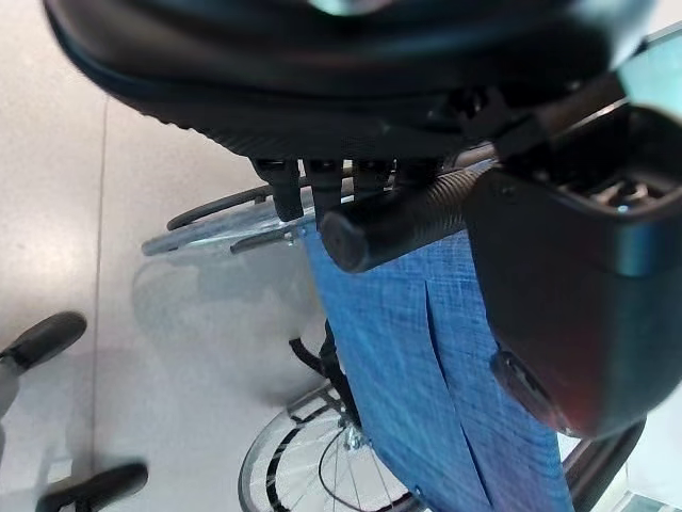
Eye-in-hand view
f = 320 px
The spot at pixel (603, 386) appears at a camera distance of 6.0 cm.
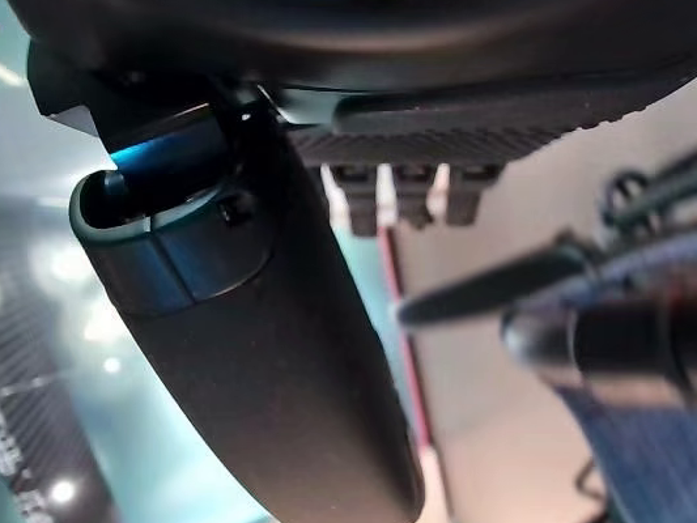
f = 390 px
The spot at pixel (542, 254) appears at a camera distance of 35.2 cm.
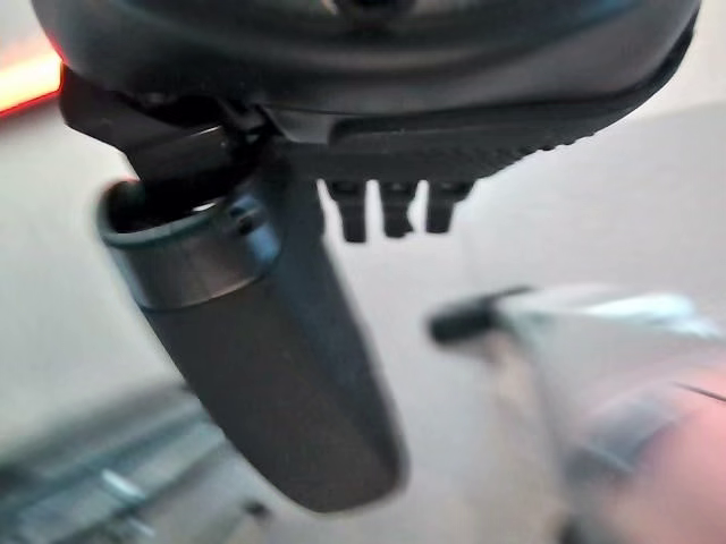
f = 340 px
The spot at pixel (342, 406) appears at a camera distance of 6.8 cm.
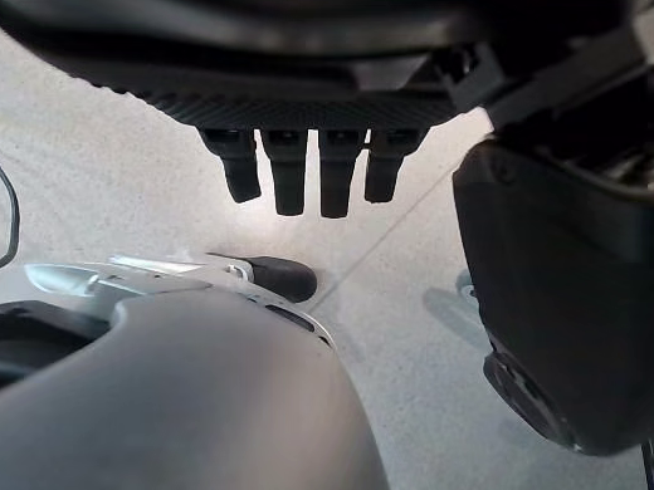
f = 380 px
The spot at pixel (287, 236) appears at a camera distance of 61.5 cm.
